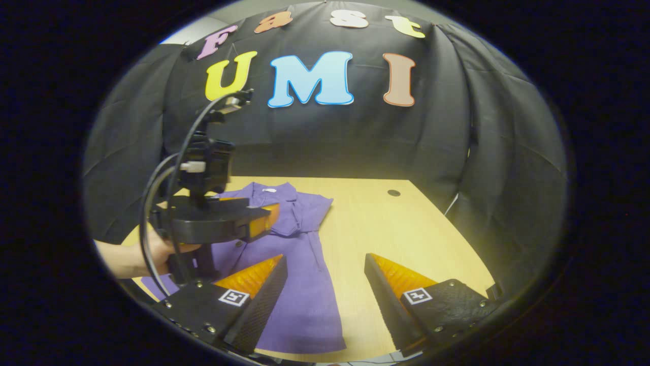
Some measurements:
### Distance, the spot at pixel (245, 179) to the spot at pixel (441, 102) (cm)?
99.3

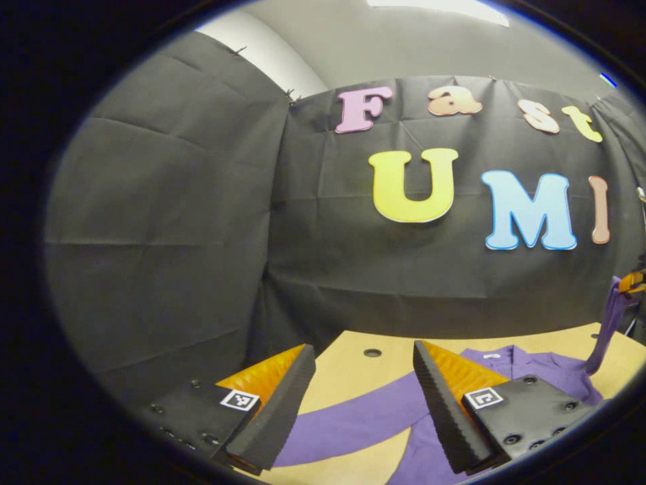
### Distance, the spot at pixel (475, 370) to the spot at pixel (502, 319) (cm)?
78.5

